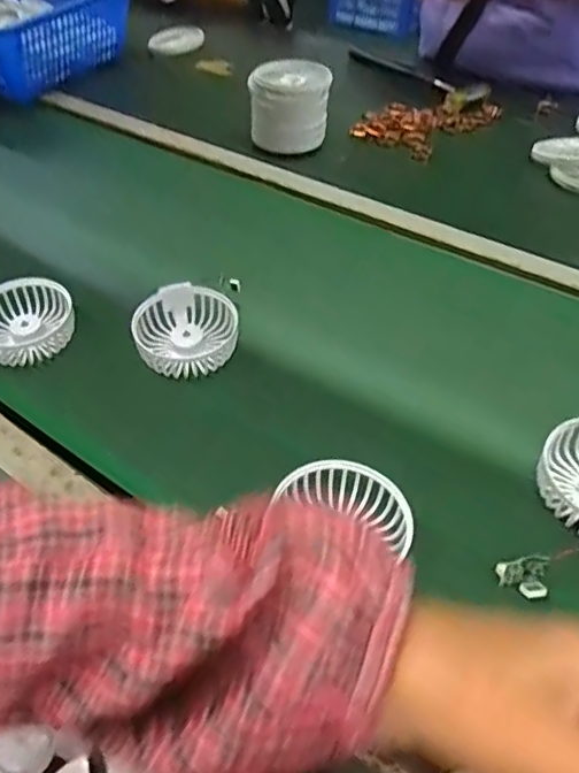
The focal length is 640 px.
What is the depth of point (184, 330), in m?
0.545
